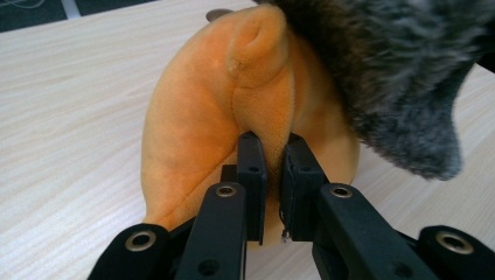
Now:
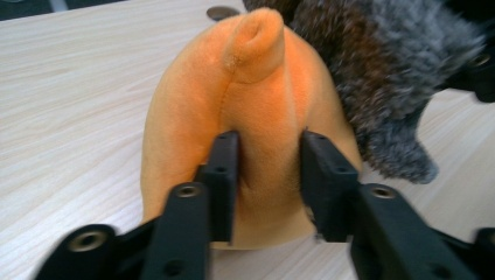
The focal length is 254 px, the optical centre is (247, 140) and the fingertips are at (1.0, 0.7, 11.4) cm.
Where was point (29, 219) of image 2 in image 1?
[34, 218]
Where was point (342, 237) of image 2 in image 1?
[309, 236]
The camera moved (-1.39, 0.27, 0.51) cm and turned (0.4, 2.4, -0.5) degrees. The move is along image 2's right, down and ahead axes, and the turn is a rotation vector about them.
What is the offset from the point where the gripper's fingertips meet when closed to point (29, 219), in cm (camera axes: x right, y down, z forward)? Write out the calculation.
Match in image 1: (34, 218)
Lens distortion: small
Corrected for the turn = (34, 218) rotated by (-0.4, -2.4, 0.5) degrees = (14, 221)
Shift in x = 14 - 29 = -15 px
Pixels from centre = 14 - 247 = -233 px
Depth = (focal length × move right - pixels from centre × move ahead) / shift = (254 × (-1.39) - (-233) × 0.51) / (-15) = (-353.06 - (-118.83)) / (-15) = -234.23 / (-15) = 15.6 cm
Right of the camera = (x - centre x) × depth / focal length = (29 - 247) × 15.6 / 254 = -13.4 cm
Down from the camera = (y - centre y) × depth / focal length = (219 - 140) × 15.6 / 254 = 4.9 cm
Offset = (right, down, depth) - fingertips = (-13.4, 4.9, 15.6) - (1.0, 0.7, 11.4) = (-14.4, 4.2, 4.2) cm
Between the fingers? no
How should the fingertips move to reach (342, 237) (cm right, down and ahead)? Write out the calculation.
Match in image 1: (309, 236)
Lens distortion: small
Corrected for the turn = (309, 236) rotated by (-0.4, -2.4, 0.5) degrees = (297, 238)
Shift in x = 297 - 342 = -45 px
Pixels from centre = 297 - 247 = 50 px
Depth = (focal length × move right - pixels from centre × move ahead) / shift = (254 × (-1.39) - 50 × 0.51) / (-45) = (-353.06 - 25.5) / (-45) = -378.56 / (-45) = 8.4 cm
Right of the camera = (x - centre x) × depth / focal length = (342 - 247) × 8.4 / 254 = 3.1 cm
Down from the camera = (y - centre y) × depth / focal length = (237 - 140) × 8.4 / 254 = 3.2 cm
Offset = (right, down, depth) - fingertips = (3.1, 3.2, 8.4) - (1.0, 0.7, 11.4) = (2.1, 2.5, -3.0) cm
Between the fingers? maybe
